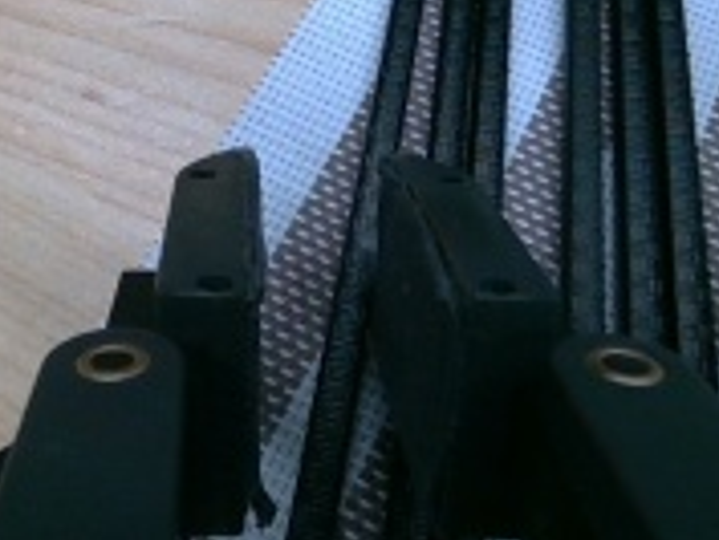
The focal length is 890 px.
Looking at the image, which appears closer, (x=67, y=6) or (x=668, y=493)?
(x=668, y=493)

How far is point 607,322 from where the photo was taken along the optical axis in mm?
120

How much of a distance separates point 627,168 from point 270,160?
49 mm

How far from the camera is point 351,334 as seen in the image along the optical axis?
11.2 centimetres

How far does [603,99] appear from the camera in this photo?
0.432ft

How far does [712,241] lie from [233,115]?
0.225ft

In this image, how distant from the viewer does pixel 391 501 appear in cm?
10.9

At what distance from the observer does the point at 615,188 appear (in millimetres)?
127

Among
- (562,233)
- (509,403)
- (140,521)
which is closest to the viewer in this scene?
(140,521)

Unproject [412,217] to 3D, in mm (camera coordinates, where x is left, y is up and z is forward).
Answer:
(-5, 5, 87)

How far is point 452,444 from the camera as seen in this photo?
7.8cm

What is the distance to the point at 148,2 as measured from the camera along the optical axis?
133mm

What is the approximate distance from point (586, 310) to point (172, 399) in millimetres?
67

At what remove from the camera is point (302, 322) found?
0.371ft

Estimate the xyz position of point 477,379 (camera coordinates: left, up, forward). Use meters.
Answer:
(-0.009, -0.009, 0.076)

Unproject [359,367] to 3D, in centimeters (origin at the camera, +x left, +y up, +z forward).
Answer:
(0.0, -1.2, 11.3)

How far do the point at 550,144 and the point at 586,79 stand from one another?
11mm

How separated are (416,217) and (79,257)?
0.053 meters

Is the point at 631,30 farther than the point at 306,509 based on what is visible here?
Yes

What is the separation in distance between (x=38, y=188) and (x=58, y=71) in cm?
2.0

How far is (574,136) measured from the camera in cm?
12.7

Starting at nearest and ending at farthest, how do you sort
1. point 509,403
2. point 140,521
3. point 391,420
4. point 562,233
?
point 140,521 < point 509,403 < point 391,420 < point 562,233

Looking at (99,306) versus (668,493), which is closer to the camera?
(668,493)
